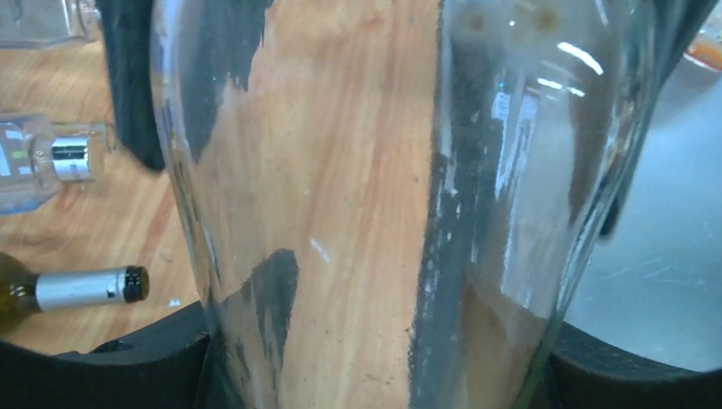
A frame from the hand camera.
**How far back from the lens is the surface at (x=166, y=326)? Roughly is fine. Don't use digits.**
Nine centimetres.

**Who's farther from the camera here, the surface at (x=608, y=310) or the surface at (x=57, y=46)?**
The surface at (x=608, y=310).

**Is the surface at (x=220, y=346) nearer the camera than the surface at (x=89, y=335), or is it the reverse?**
The surface at (x=220, y=346).

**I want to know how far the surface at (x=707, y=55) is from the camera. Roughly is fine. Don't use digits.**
Sixty-five centimetres.

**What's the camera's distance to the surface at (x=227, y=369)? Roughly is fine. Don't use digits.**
Eight centimetres.

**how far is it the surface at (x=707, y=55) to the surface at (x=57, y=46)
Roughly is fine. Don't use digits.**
Eighty-one centimetres.

